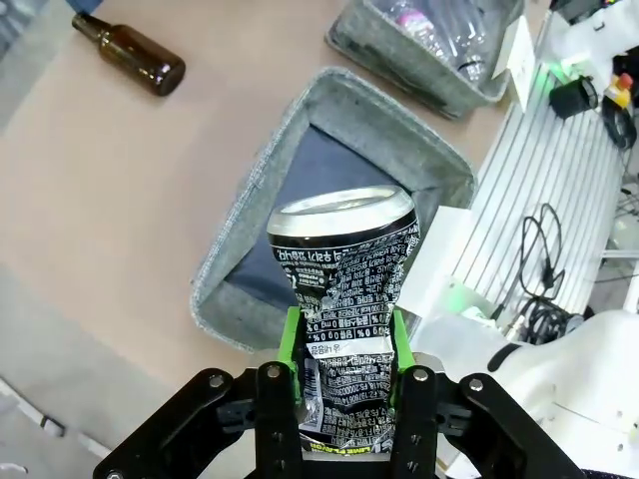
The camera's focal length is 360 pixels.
Compute the depth of the BOTTLE basket at (250, 226) in camera coordinates. Round it.
Answer:
14 in
Estimate the distance between the camera and point (40, 395). Round it.
Answer:
44 in
what is distance of point (135, 153) to the camera
Round it.
Answer:
16 in
Tell me: point (478, 152) or point (137, 60), which is nearer the camera?
Answer:
point (137, 60)
What depth does the camera see point (97, 445) at? Round it.
Answer:
46 in
Would point (176, 325) be more than 9 in from the camera in this shot?
Answer:
yep
What distance is there between point (135, 153) and the BOTTLE basket at (250, 226)? Round it.
Answer:
7 in
What is the true 3D distance from point (40, 395) to point (176, 325)? Round it.
Answer:
54 in
